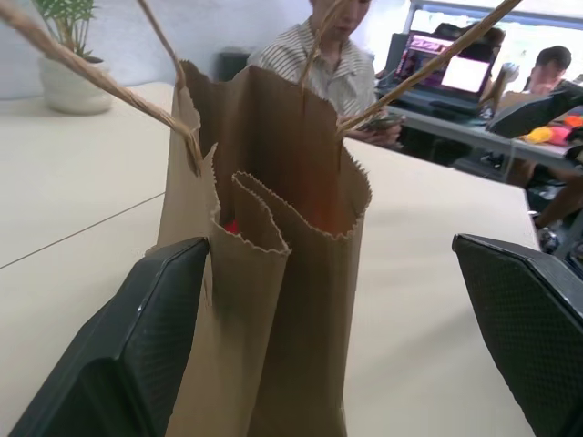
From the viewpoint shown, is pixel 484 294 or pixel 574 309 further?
pixel 484 294

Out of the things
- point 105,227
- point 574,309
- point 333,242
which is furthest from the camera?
point 105,227

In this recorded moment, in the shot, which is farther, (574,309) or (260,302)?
(260,302)

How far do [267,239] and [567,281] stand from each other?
0.063 meters

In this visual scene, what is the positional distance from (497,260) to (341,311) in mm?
39

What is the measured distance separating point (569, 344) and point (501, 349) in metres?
0.020

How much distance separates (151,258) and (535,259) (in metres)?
0.080

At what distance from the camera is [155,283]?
0.068m

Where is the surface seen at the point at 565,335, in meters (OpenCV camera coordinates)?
(0.048, 0.020, 0.062)

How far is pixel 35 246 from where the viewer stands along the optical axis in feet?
1.065

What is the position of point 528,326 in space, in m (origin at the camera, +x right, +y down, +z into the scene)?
(0.047, 0.021, 0.069)

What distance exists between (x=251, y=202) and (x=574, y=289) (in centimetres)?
7.1

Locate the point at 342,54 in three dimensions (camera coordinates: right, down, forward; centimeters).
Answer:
(14.7, -46.2, 99.2)

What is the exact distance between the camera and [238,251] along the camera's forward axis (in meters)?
0.083

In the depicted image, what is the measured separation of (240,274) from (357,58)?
3.527ft

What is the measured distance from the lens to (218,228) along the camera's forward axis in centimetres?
8.8

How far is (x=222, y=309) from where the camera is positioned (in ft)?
0.304

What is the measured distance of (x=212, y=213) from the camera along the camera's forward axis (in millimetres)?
94

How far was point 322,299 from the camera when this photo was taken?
9.1 cm

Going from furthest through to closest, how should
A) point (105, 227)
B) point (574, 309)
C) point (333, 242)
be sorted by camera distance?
point (105, 227)
point (333, 242)
point (574, 309)

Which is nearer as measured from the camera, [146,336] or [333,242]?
[146,336]

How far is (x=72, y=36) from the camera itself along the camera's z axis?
631 mm

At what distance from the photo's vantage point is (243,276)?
85 millimetres
